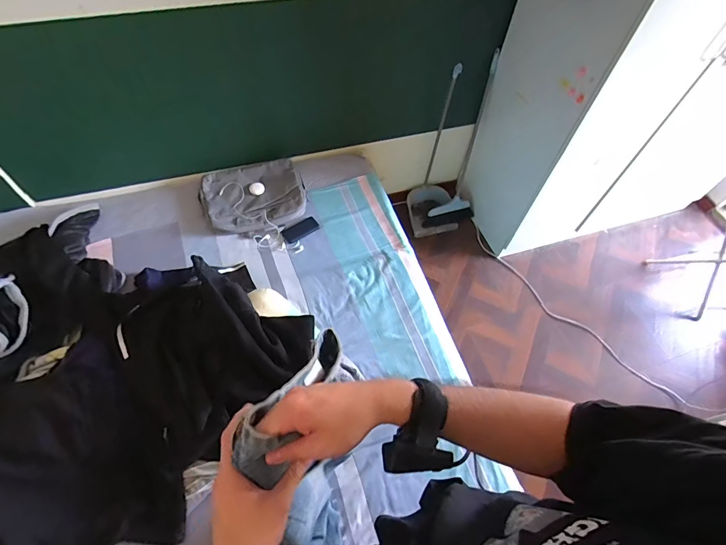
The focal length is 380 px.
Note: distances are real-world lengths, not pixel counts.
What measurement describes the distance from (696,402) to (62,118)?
2.57 meters

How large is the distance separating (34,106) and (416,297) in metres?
1.46

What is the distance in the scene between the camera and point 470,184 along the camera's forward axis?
6.240 feet

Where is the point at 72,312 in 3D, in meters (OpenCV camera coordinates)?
(-0.870, 0.119, 1.146)

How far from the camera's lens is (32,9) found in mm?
1132

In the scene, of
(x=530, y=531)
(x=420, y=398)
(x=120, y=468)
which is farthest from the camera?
(x=120, y=468)

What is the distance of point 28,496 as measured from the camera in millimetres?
854

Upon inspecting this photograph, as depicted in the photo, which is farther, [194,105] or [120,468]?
[194,105]

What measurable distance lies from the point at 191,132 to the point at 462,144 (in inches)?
47.49

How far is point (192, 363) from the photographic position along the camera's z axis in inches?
38.57

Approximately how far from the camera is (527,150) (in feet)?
5.45

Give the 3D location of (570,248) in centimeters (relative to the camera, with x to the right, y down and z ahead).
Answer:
(97.4, -11.3, 179.5)

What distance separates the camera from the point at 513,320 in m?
1.67

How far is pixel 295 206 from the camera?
1.47m

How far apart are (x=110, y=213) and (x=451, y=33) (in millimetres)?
1538

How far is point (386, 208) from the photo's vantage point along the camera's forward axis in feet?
4.88

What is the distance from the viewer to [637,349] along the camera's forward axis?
1593 mm

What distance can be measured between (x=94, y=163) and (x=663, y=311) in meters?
2.41

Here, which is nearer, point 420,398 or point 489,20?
point 420,398

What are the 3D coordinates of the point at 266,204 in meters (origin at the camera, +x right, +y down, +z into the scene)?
(-0.375, -0.261, 1.481)

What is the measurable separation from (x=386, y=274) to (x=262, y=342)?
529mm

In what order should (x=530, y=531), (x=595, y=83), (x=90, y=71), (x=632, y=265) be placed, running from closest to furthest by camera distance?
(x=530, y=531), (x=595, y=83), (x=90, y=71), (x=632, y=265)

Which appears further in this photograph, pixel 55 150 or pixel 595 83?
pixel 55 150
